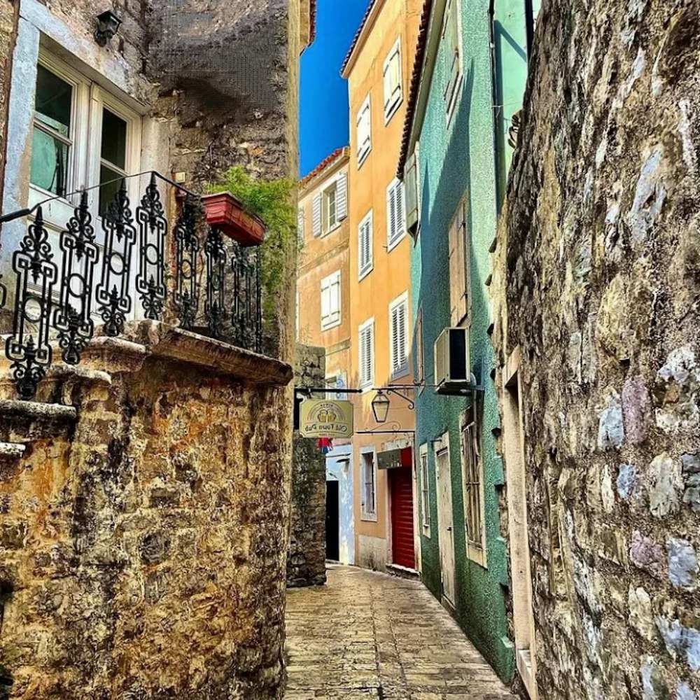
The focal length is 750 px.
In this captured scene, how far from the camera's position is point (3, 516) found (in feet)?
11.9

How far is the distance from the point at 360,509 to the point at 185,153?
42.0 feet

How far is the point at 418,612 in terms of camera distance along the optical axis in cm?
1034

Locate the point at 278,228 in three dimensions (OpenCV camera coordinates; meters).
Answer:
(-0.63, -1.06, 6.57)

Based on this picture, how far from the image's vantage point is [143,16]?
7.04 metres

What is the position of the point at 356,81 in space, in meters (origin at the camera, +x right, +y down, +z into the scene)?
(0.18, -7.29, 20.38)

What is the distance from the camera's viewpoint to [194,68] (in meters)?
7.00

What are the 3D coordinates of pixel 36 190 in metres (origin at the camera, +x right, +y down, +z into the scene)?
(-2.41, -1.22, 5.76)

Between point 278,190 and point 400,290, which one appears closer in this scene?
point 278,190

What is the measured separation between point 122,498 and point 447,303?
6574mm

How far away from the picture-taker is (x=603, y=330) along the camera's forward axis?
238 cm

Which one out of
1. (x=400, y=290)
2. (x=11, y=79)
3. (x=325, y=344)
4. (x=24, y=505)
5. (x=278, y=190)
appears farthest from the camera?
(x=325, y=344)

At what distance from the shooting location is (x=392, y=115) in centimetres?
1698

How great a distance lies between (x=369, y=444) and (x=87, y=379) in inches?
554

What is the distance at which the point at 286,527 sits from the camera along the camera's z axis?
20.2ft

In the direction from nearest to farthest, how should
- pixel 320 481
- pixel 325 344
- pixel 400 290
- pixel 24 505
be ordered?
pixel 24 505 → pixel 320 481 → pixel 400 290 → pixel 325 344

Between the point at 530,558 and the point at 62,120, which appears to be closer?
the point at 530,558

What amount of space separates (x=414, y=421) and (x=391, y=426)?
1208 mm

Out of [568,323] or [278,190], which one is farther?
[278,190]

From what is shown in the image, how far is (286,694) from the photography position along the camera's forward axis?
616 cm

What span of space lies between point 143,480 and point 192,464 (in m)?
0.52

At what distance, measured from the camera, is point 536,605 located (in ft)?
13.9

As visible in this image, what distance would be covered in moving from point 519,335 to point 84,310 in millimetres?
2501
